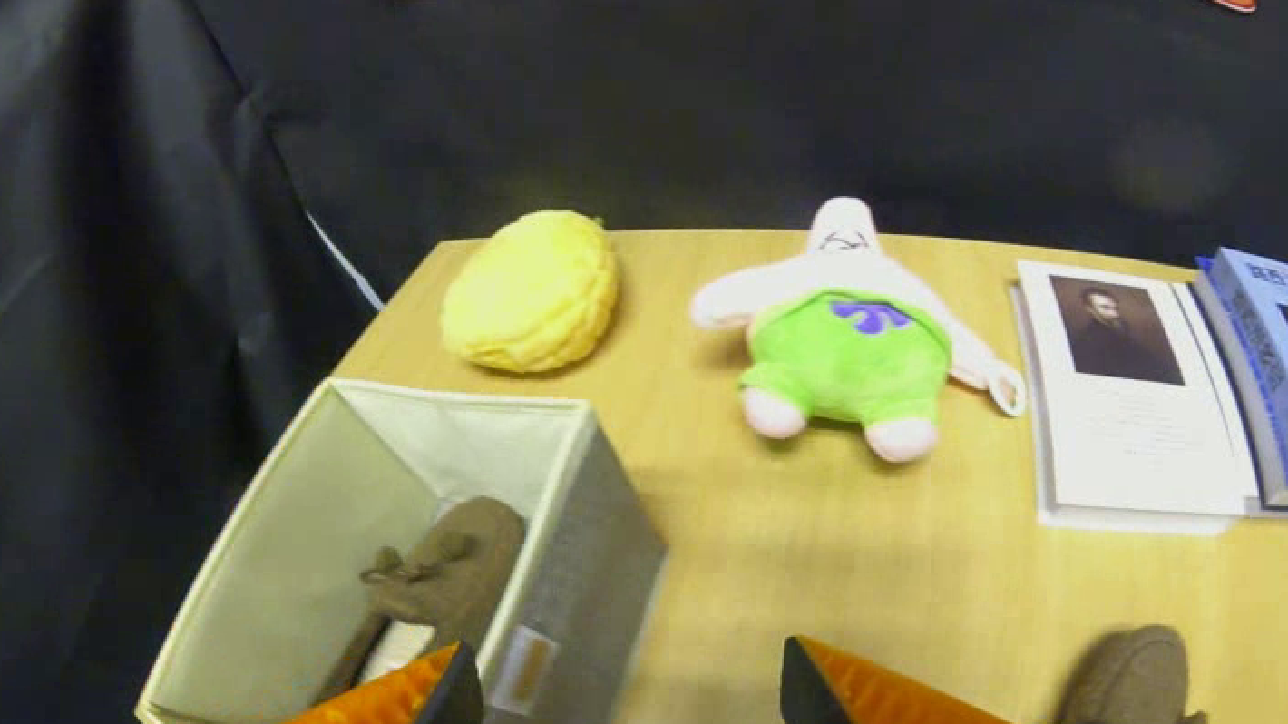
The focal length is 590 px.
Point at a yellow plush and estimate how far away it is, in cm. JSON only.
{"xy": [532, 291], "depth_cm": 45.6}
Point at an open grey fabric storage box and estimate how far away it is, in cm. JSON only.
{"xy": [585, 583], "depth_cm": 26.3}
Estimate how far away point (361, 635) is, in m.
0.351
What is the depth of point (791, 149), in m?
0.561
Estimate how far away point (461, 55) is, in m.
0.576
